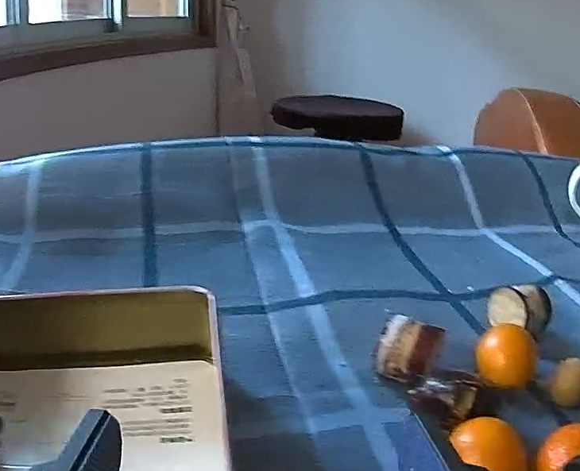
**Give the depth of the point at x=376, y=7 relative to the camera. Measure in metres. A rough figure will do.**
2.38 metres.

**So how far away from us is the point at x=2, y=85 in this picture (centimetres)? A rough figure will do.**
115 centimetres.

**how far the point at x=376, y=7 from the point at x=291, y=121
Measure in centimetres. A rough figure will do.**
87 centimetres.

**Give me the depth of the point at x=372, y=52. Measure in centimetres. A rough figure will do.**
248 centimetres.

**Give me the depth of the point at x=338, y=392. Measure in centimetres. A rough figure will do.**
24 centimetres.

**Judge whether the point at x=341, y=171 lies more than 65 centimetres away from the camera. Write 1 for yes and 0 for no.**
0

